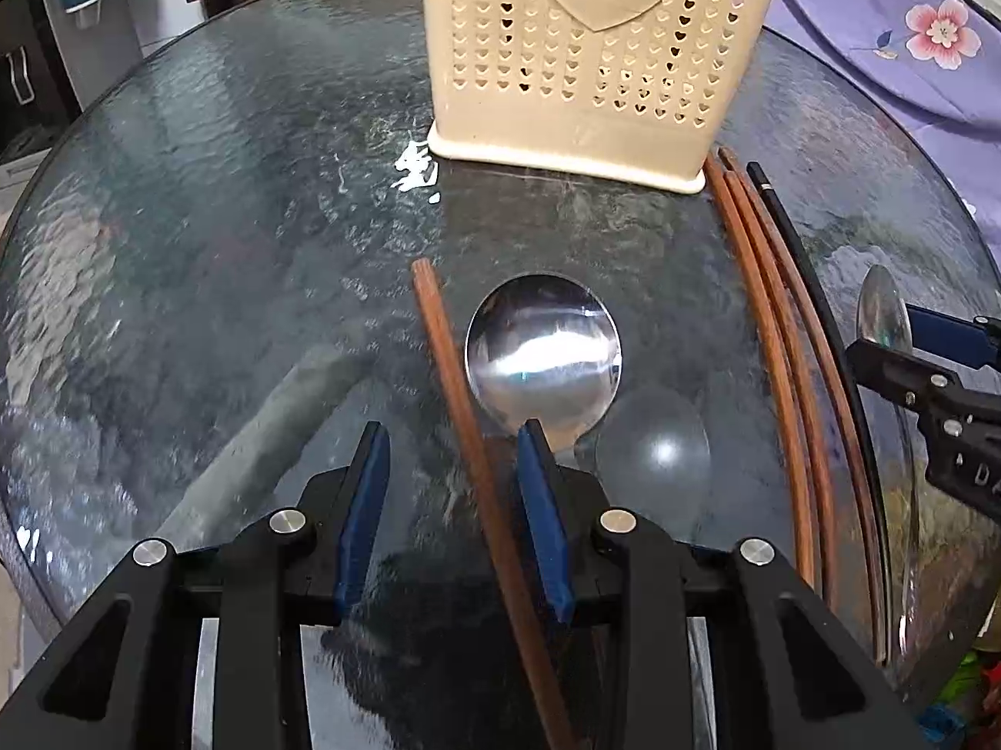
What distance is the brown chopstick located at 458,380 from the camera at (cm)? Digits only.
Answer:
14.0
Determine the physical width of the steel spoon located at 543,354. Give it in cm. Digits only.
Answer:
4.6
Judging from the image, how far is the cream perforated utensil holder located at 598,25 from the brown chopstick located at 458,380 (cm)? Digits only.
Answer:
13.4
